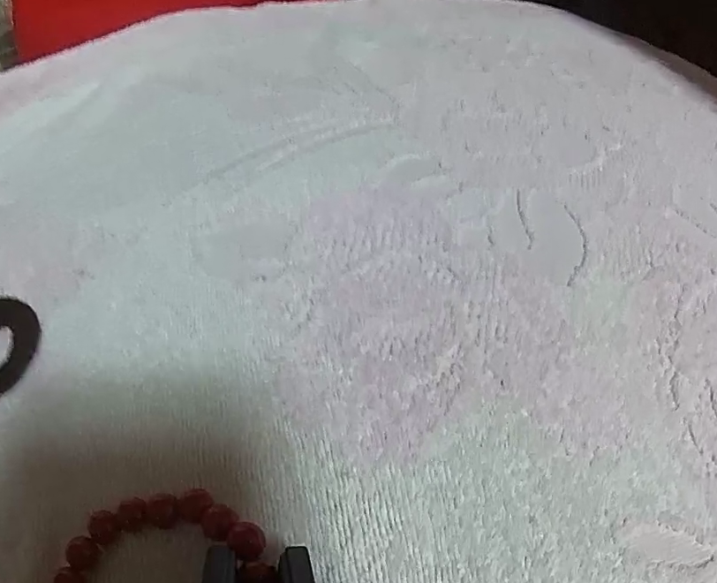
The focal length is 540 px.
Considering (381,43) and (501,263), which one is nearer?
(501,263)

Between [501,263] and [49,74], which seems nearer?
[501,263]

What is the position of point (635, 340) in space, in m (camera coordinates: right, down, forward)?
(0.102, 0.012, 0.181)

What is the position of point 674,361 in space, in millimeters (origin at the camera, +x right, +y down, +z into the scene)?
(117, 18, 175)

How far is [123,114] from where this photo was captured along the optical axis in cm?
32.7

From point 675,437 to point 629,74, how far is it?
13.25 inches

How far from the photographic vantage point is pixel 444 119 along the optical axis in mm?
290

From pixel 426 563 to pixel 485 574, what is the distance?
0.053 ft

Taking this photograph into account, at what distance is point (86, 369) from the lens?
0.560ft

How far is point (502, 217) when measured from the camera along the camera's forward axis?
22.6cm

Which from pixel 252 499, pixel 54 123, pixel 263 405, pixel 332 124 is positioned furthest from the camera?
pixel 54 123

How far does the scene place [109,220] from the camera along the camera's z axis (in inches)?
9.07

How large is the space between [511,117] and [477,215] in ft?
0.350

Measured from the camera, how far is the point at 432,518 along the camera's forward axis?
13.4 cm

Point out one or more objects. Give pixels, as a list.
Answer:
- dark red bead bracelet (167,579)

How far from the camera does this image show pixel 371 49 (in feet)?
1.249

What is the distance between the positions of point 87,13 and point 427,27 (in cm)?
39.2

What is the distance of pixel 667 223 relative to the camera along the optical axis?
0.234 m
